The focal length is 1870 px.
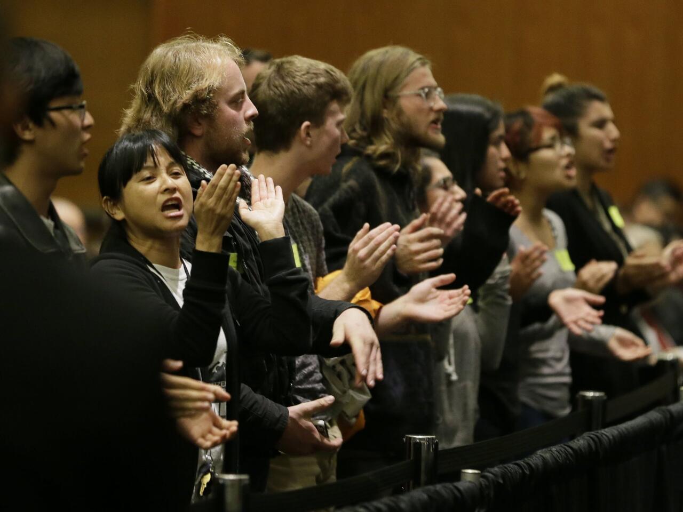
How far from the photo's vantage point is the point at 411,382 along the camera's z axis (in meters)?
5.78

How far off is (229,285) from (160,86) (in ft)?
1.95

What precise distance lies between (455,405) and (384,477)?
2569 millimetres

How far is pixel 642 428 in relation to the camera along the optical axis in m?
5.33

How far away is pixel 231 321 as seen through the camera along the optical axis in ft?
13.7

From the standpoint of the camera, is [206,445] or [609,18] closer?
[206,445]

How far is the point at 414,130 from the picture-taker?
20.4ft

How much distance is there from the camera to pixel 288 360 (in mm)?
4855

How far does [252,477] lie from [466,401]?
6.03 ft

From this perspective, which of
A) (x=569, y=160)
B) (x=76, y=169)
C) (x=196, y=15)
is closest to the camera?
(x=76, y=169)

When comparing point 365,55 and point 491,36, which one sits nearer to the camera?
point 365,55

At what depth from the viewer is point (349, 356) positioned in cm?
523

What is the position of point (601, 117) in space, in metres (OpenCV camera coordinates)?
(1.20, -0.64, 8.63)

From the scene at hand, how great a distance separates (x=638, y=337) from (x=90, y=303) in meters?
6.00

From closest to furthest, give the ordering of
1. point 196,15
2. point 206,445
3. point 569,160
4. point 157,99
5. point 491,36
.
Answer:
point 206,445 < point 157,99 < point 569,160 < point 196,15 < point 491,36

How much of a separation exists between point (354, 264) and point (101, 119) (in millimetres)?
7145

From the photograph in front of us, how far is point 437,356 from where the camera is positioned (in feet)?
20.2

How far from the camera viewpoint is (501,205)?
6.25 metres

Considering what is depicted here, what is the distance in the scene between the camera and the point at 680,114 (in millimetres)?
16974

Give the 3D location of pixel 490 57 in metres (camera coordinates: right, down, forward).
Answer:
(1.16, -1.54, 14.51)

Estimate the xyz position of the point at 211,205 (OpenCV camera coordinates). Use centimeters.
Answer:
(-27, -10, 387)

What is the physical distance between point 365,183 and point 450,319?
589 mm
